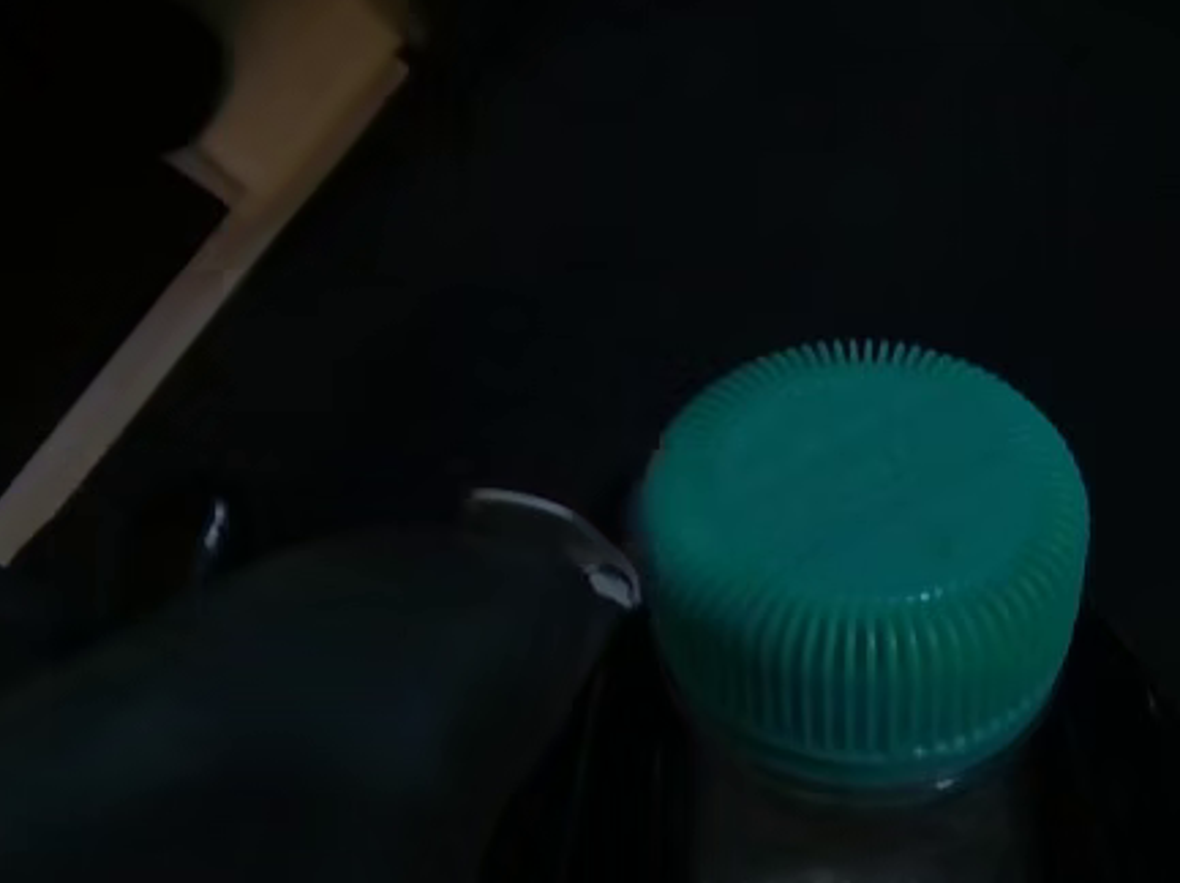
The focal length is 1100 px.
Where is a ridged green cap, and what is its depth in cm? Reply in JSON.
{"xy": [865, 510], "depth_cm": 7.0}
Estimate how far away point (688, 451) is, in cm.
7.5
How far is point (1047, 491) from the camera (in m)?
0.072
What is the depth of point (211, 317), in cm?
57.2
